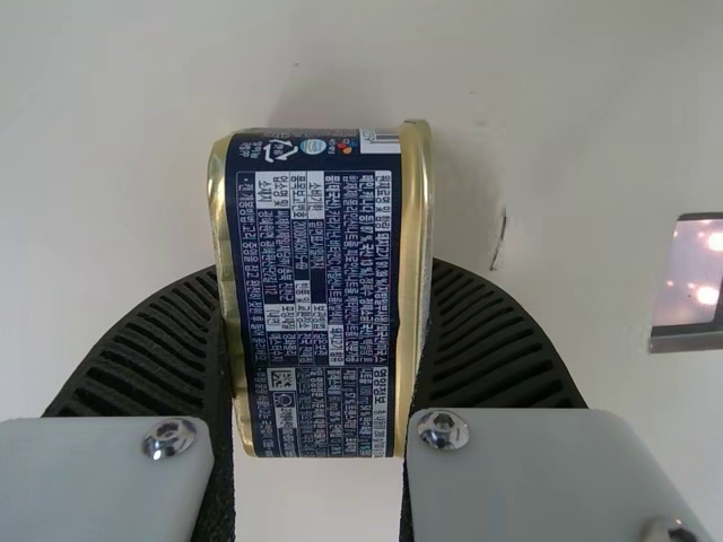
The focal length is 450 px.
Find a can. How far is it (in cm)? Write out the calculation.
Pixel: (322, 211)
Opposite edges: (221, 297), (428, 287)
Apparent size = sqrt((428 - 221)**2 + (297 - 287)**2) = 207 px
Actual size ~ 4.5 cm
Depth = focal length * actual size / apparent size = 450 * 4.5 / 207 = 9.8 cm
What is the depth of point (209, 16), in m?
0.130
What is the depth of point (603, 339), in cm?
18.2
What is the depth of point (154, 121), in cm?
14.0
